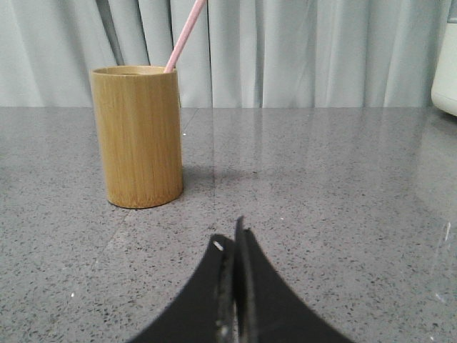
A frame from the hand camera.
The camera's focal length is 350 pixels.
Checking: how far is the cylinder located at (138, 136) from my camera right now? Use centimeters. 32.3
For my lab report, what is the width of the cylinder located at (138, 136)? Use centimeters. 7.8
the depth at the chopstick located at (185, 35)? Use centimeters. 32.3
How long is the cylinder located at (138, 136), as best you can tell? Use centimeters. 14.9
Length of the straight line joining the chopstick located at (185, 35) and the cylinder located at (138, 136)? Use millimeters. 101
